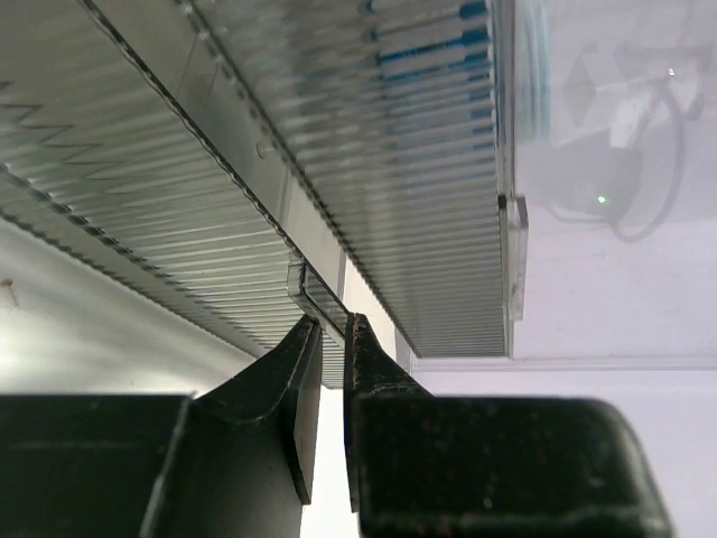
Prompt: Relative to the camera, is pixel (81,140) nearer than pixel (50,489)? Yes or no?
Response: No.

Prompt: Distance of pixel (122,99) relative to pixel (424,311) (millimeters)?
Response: 135mm.

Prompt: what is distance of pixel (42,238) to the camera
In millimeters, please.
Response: 156mm.

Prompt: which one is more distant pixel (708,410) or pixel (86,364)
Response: Pixel (708,410).

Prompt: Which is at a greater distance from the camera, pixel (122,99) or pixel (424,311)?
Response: Pixel (424,311).

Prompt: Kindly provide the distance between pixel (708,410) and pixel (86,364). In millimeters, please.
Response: 730mm.

